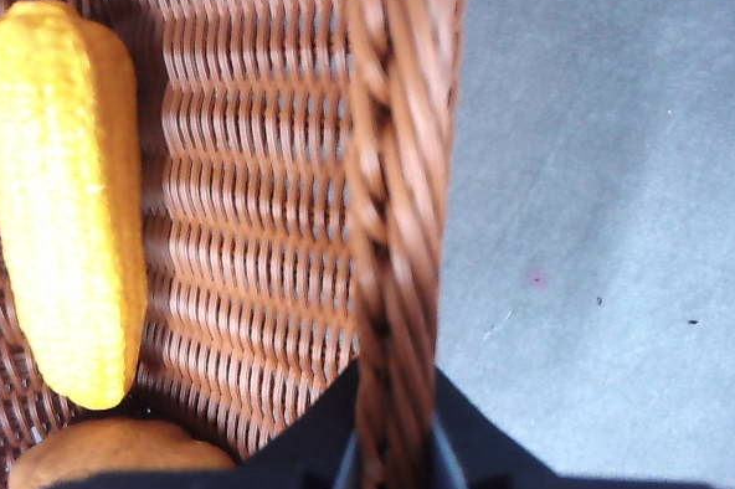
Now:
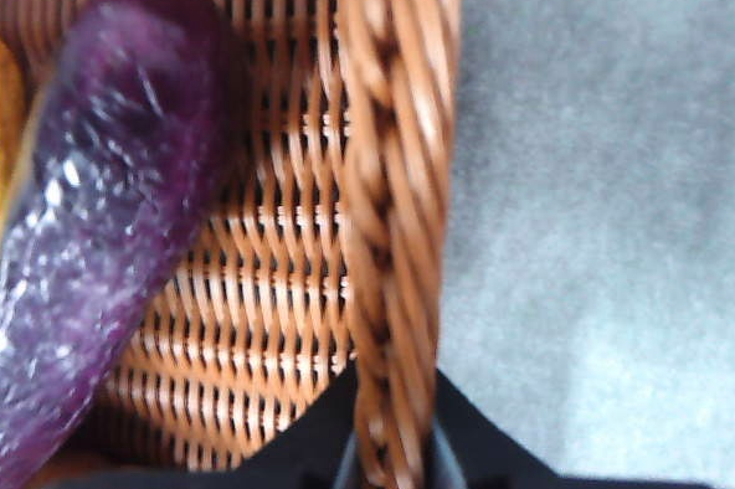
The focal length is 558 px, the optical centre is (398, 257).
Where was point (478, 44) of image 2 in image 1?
[571, 26]
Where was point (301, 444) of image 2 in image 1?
on the gripper
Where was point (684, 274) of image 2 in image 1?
[642, 133]
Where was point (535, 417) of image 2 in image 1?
[572, 203]
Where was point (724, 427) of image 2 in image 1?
[653, 205]
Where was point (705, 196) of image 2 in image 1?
[651, 100]
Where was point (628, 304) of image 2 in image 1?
[619, 145]
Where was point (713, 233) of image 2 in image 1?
[653, 115]
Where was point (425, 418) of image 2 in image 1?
on the gripper
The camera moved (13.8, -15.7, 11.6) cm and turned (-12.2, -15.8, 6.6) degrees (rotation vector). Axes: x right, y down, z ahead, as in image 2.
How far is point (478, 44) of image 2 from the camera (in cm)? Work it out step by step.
Match in image 1: (571, 26)
Lens distortion: small
Corrected for the turn = (571, 26) rotated by (12.2, 15.8, -6.6) degrees = (755, -214)
Parallax in x = 755 - 478 = 277 px
Pixels from centre = 755 - 398 = 357 px
Depth = (focal length × move right - pixels from centre × move ahead) / parallax = (558 × 13.8 - 357 × 11.6) / 277 = (7700.4 - 4141.2) / 277 = 3559.2 / 277 = 12.8 cm
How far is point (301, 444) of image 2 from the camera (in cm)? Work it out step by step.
Match in image 1: it moves with the camera, so can't triangulate
Depth by eye ≈ 8.7 cm
